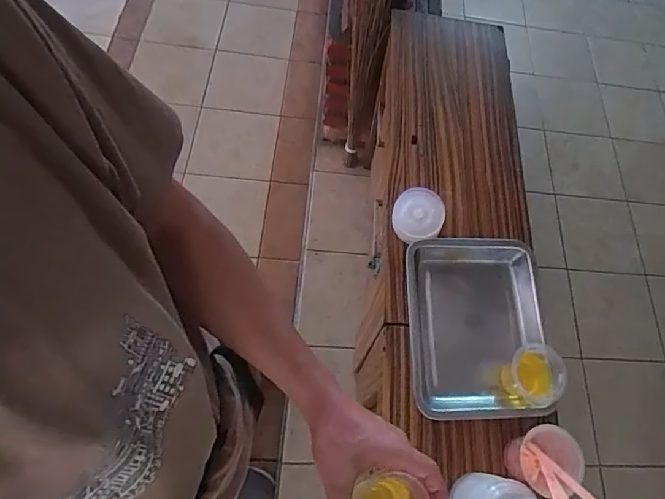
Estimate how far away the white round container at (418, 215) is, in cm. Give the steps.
Endpoints: (411, 187), (411, 243)
Actual span ≈ 10.4 cm
Span in the image = 243 − 187 = 56 px
Focal length ≈ 460 px
Depth = focal length × actual span ÷ span in the image = 460 × 10.4 ÷ 56 = 85.4 cm
